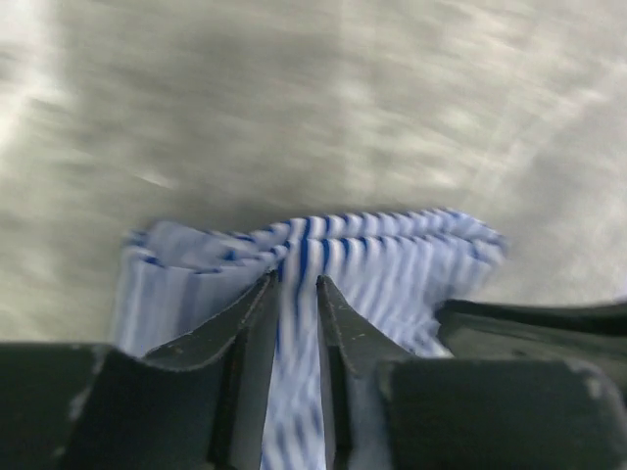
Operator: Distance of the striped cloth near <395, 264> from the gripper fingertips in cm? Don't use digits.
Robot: six centimetres
